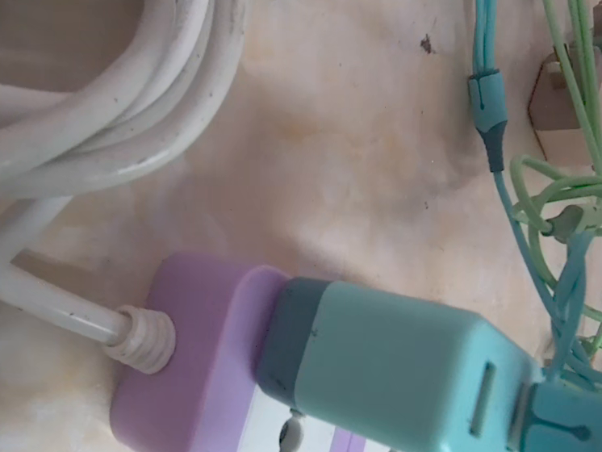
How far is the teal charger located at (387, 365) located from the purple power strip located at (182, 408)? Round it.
The straight-line distance between the teal charger located at (387, 365) and the purple power strip located at (182, 408) is 4 cm.
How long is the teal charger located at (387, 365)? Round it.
The real-world length of the teal charger located at (387, 365) comes to approximately 5 cm.
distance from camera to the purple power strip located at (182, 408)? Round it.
From the viewpoint of this photo, the purple power strip located at (182, 408) is 11 cm away.
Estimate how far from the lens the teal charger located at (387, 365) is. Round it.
Looking through the camera, the teal charger located at (387, 365) is about 10 cm away.
